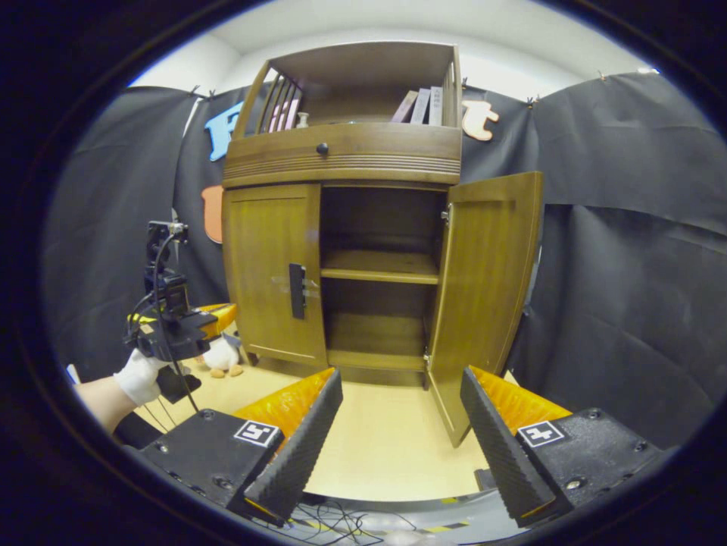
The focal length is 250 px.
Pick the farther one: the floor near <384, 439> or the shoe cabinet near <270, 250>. In this photo, of the floor near <384, 439> and the shoe cabinet near <270, 250>, the more distant one is the shoe cabinet.
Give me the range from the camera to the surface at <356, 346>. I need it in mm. The surface at <356, 346> has a depth from the camera of 582 millimetres.
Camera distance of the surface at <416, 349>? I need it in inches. The depth of the surface at <416, 349> is 22.4 inches.
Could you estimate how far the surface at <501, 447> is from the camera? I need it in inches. Looking through the camera, the surface at <501, 447> is about 2.3 inches away.
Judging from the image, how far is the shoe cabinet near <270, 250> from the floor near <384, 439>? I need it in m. Measured in 3D, the distance from the shoe cabinet near <270, 250> to the floor near <384, 439> is 0.483 metres.
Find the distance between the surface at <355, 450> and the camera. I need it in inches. The surface at <355, 450> lies at roughly 12.6 inches from the camera.
